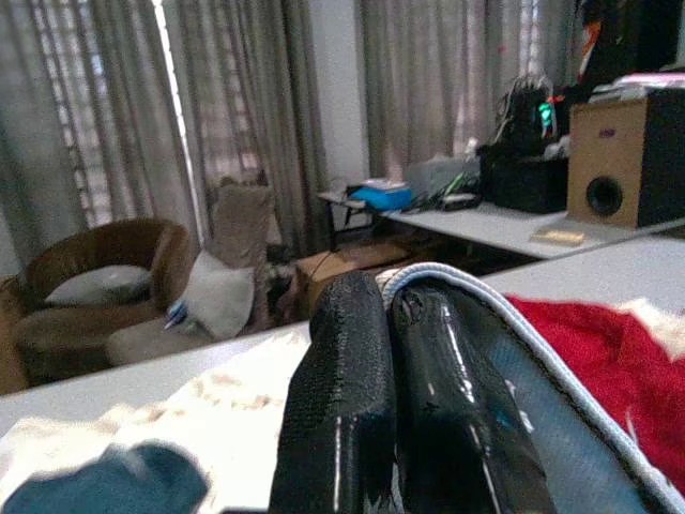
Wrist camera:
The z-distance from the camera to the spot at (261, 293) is 53.5 inches.
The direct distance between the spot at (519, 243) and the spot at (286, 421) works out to 43.3 inches.
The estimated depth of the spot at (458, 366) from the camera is 2.6 inches.
